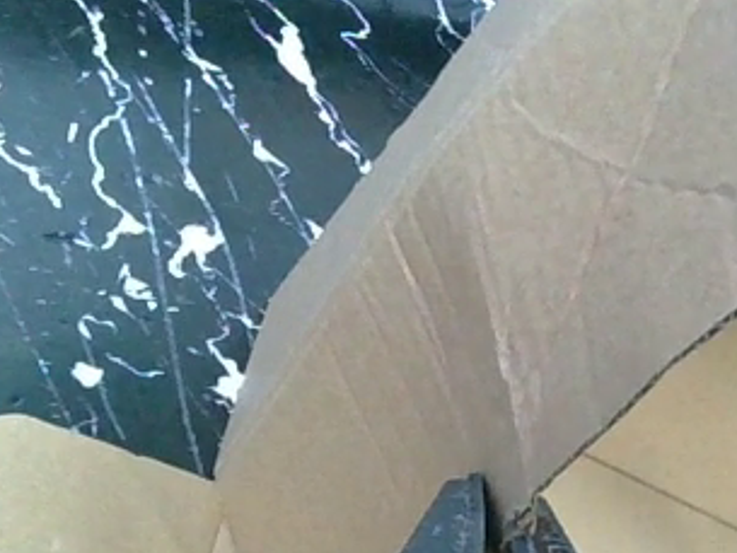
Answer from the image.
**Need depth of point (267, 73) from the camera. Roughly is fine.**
33 centimetres

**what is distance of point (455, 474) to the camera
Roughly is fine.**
14 centimetres

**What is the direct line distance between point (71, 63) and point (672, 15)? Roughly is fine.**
22 centimetres

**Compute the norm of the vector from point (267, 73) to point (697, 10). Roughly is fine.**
24 centimetres

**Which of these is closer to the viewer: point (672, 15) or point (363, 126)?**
Point (672, 15)

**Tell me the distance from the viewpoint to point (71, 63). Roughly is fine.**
29 centimetres

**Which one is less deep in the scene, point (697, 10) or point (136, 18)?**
Point (697, 10)

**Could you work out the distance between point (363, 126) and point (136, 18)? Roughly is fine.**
8 centimetres

